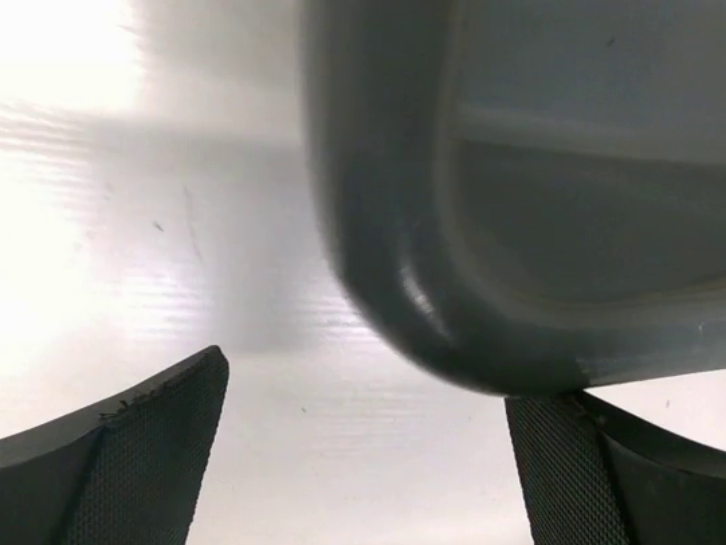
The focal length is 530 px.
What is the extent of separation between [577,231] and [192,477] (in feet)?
0.68

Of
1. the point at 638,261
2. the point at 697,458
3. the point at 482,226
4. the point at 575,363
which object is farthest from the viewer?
the point at 638,261

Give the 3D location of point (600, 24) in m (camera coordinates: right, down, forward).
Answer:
(0.100, -0.104, 0.221)

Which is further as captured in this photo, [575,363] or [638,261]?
[638,261]

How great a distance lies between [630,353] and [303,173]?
144 millimetres

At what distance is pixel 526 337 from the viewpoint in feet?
0.33

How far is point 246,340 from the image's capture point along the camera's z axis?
9.35 inches

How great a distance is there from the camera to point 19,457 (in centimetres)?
7.4

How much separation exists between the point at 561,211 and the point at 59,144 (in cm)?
20.9

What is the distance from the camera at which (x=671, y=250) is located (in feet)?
0.91

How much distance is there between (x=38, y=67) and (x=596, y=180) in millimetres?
229

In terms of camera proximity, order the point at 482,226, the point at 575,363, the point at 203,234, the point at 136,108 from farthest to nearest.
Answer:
the point at 482,226 → the point at 203,234 → the point at 136,108 → the point at 575,363

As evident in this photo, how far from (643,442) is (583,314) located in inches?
1.37

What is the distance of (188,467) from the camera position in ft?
0.40

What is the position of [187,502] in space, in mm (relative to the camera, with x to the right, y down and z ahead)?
(-41, 54, 121)

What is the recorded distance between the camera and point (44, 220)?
0.636 feet

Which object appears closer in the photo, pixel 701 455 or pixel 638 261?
pixel 701 455

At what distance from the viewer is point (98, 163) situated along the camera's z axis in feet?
0.63

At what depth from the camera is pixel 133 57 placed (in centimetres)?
18.2

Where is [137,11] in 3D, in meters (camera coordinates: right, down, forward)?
(-0.074, -0.085, 0.178)

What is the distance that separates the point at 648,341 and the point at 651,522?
5.7 cm

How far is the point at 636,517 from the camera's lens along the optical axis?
6.9 centimetres

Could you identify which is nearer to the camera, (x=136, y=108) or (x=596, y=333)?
(x=596, y=333)
